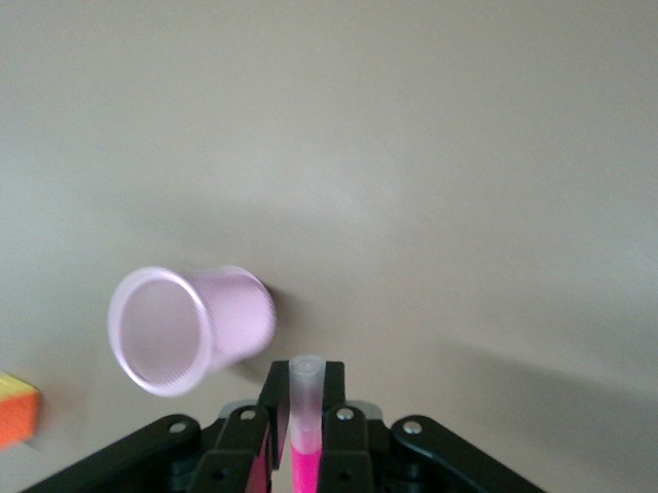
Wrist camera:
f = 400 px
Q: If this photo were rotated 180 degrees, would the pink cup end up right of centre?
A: yes
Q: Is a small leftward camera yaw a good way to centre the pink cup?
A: yes
